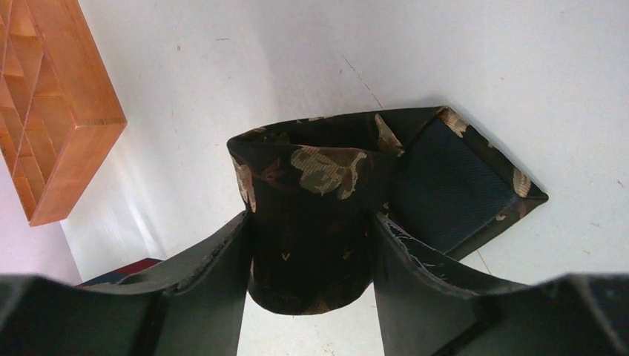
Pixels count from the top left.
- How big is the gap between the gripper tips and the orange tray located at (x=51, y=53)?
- 0.341m
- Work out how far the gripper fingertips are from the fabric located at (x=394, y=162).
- 0.048m
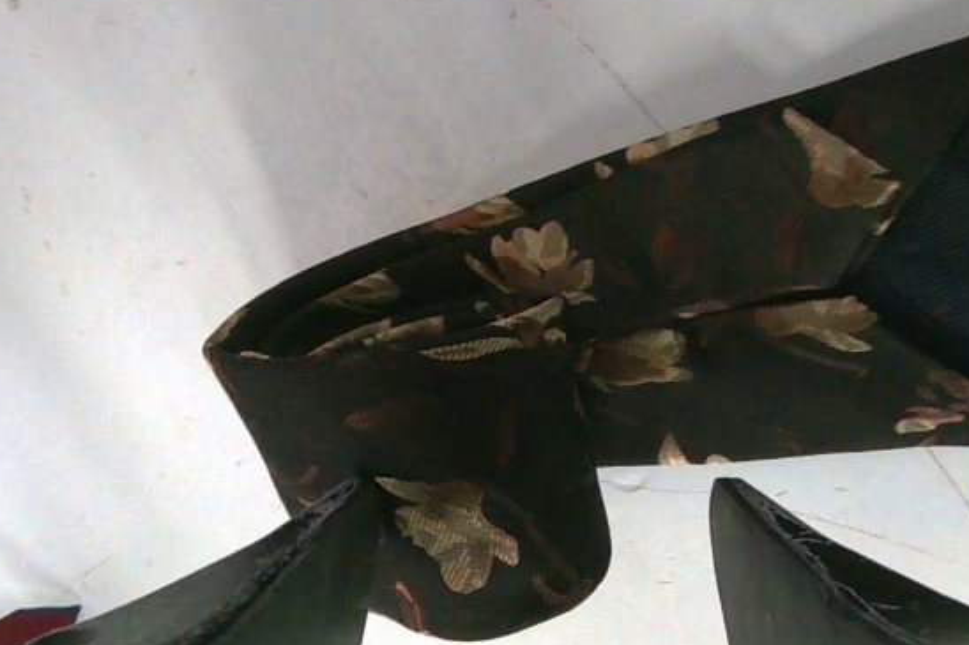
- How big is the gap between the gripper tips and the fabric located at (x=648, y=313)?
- 0.047m
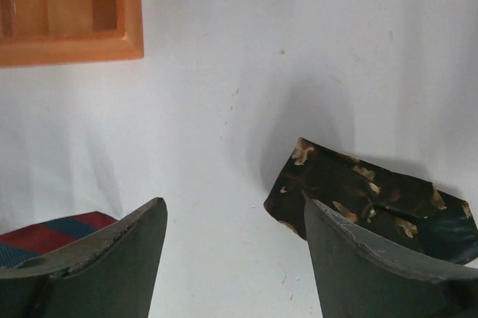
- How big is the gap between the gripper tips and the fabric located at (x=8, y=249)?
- 0.153m
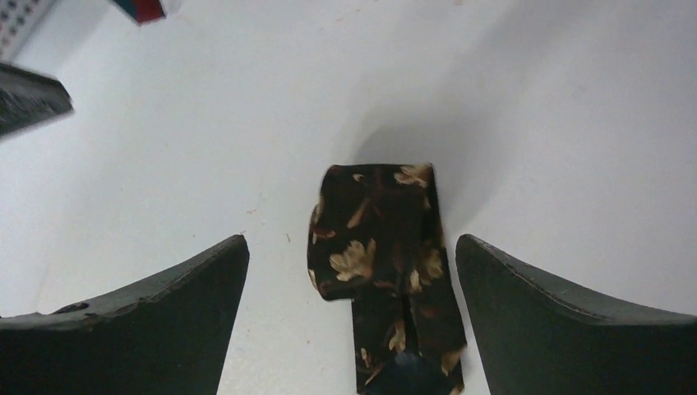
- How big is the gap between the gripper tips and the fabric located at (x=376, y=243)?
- 0.050m
